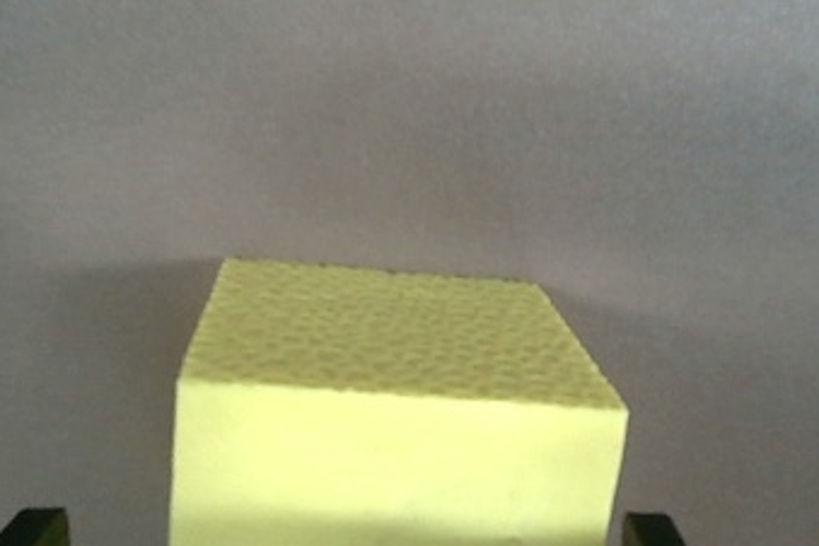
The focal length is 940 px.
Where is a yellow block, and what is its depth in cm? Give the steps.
Pixel: (399, 440)
Edge pixels: (172, 517), (601, 545)
Size in pixels = sqrt((601 - 172)**2 + (545 - 517)**2) = 430 px
Real size ~ 5.9 cm
Distance = focal length * real size / size in pixels = 940 * 5.9 / 430 = 12.9 cm
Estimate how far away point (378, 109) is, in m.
0.17
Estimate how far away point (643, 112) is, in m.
0.18
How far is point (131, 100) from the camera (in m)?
0.17
